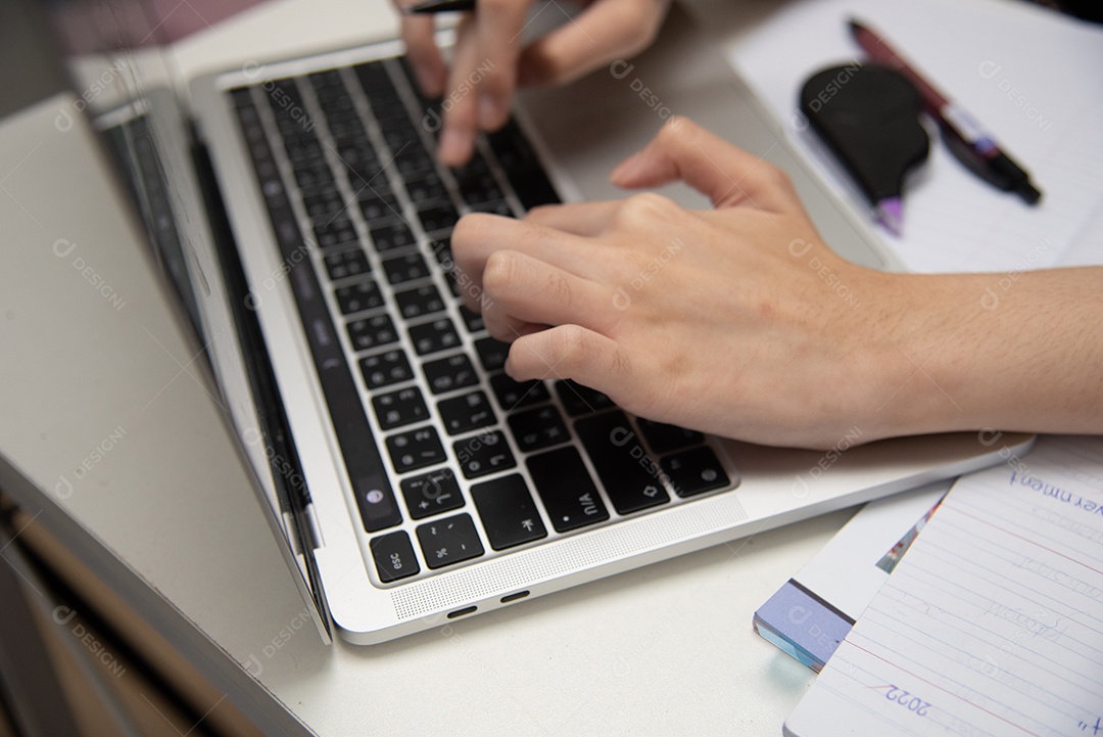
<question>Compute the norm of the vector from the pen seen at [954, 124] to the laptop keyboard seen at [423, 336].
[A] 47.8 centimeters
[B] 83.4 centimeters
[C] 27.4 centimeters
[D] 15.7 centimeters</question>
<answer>C</answer>
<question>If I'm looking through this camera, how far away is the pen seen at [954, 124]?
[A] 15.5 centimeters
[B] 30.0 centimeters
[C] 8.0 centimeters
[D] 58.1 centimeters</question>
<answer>D</answer>
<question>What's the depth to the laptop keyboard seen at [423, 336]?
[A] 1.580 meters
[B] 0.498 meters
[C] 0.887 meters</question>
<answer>B</answer>
